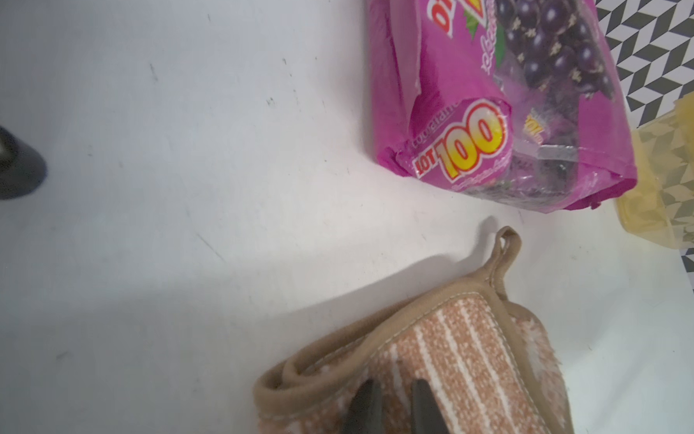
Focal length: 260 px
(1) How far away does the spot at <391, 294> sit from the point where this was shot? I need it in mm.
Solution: 120 millimeters.
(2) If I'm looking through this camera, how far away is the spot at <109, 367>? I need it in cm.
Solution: 7.6 centimeters.
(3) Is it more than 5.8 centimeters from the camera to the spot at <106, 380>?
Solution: Yep.
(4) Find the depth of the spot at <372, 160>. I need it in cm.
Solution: 13.5 centimeters.
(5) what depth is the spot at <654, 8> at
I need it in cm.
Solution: 36.0 centimeters.
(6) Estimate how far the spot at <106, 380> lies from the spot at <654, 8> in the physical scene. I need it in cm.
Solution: 67.1 centimeters.
